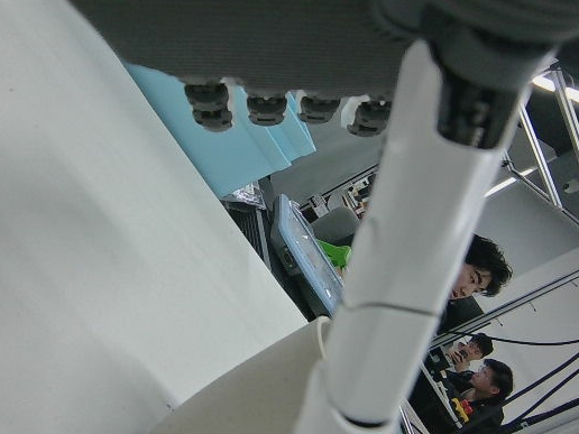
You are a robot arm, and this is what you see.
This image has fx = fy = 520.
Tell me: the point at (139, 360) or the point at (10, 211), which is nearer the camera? The point at (10, 211).
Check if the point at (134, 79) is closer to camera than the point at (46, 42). No.
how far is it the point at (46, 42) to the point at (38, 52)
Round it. About 1 inch.
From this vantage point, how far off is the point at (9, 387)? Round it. About 8 inches.
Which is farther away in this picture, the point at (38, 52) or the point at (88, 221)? The point at (38, 52).
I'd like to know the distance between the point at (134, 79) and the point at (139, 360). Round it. About 13 inches.
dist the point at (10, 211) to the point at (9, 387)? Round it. About 4 inches.
